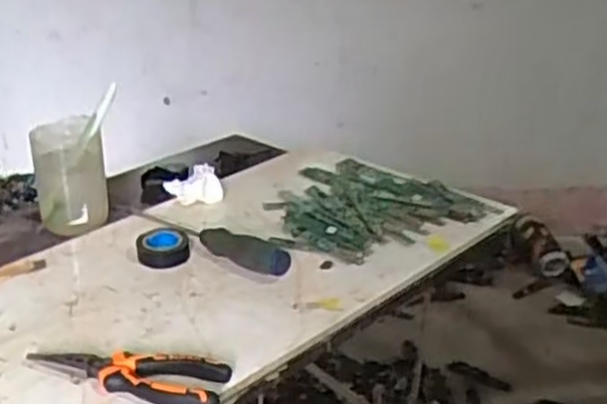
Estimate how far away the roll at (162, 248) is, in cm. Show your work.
Edge pixels: (136, 248), (190, 248)
Physical size ~ 5.5 cm
Apparent size = 190 - 136 = 54 px
Focal length ~ 790 px
Depth = focal length * physical size / apparent size = 790 * 5.5 / 54 = 80.5 cm
